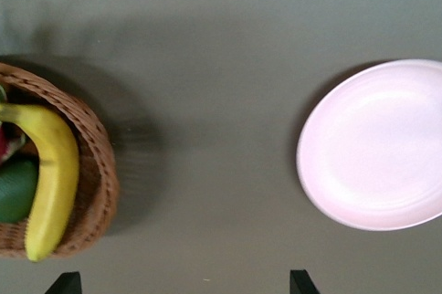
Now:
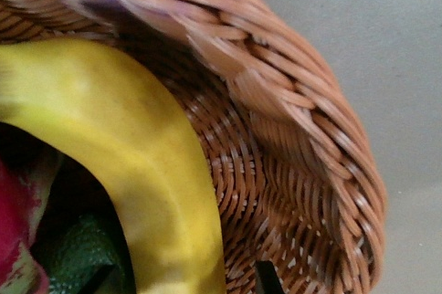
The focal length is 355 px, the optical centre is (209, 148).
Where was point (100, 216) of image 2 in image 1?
[35, 161]
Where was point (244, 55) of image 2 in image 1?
[80, 128]
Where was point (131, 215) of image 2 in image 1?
[43, 161]
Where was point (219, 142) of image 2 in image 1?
[90, 149]
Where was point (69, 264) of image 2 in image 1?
[18, 172]
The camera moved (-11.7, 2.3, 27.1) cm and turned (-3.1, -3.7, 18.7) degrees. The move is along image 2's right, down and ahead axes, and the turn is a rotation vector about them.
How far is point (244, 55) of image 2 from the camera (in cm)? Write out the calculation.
Same point in image 1: (80, 128)
Lens distortion: small
With the camera's turn undone = (80, 128) rotated by (3.1, 3.7, -18.7) degrees = (102, 148)
Parallax in x = 102 − 244 = -142 px
Pixels from centre = 102 − 209 = -107 px
Depth = (focal length × move right − pixels from centre × move ahead) ÷ parallax = (355 × (-11.7) − (-107) × 27.1) ÷ (-142) = (-4153.5 − (-2899.7)) ÷ (-142) = -1253.8 ÷ (-142) = 8.8 cm
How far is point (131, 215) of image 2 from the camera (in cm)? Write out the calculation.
Same point in image 1: (43, 161)
Lens distortion: small
With the camera's turn undone = (43, 161) rotated by (3.1, 3.7, -18.7) degrees = (80, 189)
Parallax in x = 80 − 131 = -51 px
Pixels from centre = 80 − 209 = -129 px
Depth = (focal length × move right − pixels from centre × move ahead) ÷ parallax = (355 × (-11.7) − (-129) × 27.1) ÷ (-51) = (-4153.5 − (-3495.9)) ÷ (-51) = -657.6 ÷ (-51) = 12.9 cm
